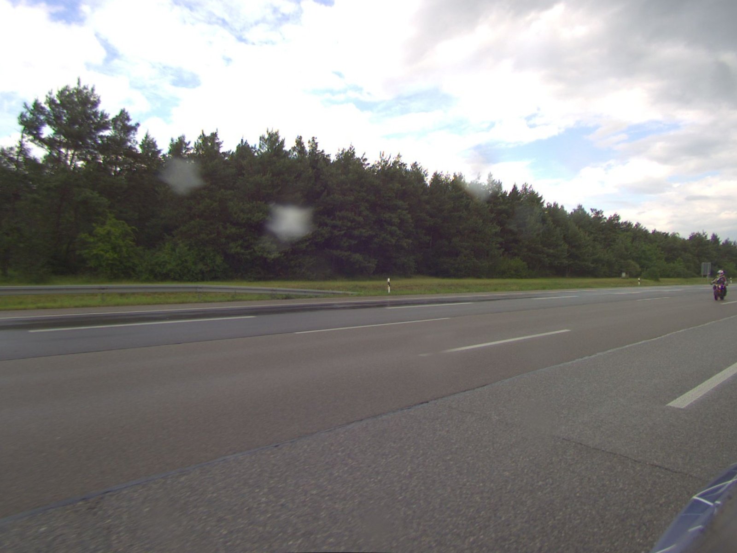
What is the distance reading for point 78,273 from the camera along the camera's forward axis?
2990 cm

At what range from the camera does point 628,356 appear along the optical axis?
26.9 ft

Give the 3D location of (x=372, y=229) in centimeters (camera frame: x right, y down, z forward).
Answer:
(35, -426, 4325)

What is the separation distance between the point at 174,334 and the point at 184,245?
23919 mm

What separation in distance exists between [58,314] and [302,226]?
26.0m

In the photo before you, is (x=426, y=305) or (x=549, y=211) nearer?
(x=426, y=305)

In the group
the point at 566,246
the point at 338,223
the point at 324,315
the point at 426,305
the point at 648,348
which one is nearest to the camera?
the point at 648,348

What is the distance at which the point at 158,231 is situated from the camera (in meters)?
36.4

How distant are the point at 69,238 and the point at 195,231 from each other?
939 cm

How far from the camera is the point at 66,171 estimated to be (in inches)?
1259

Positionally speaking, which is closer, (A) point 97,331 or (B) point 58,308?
(A) point 97,331

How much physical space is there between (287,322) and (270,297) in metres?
11.0

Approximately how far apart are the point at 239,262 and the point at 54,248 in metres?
13.5

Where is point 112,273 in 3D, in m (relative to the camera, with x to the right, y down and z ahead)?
(-17.00, -0.15, 29.37)

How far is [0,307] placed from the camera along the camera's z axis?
1495cm

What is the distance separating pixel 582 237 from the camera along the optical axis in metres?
74.4

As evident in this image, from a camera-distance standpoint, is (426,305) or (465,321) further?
(426,305)

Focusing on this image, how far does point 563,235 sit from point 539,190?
10.5 m

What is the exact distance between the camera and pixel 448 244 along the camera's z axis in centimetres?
5870

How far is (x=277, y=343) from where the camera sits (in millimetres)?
8875

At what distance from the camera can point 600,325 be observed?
43.1 feet

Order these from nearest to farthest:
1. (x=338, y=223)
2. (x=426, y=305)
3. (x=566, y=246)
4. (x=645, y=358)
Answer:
1. (x=645, y=358)
2. (x=426, y=305)
3. (x=338, y=223)
4. (x=566, y=246)

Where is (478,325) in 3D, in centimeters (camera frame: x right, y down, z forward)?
(292, 125, 1241)
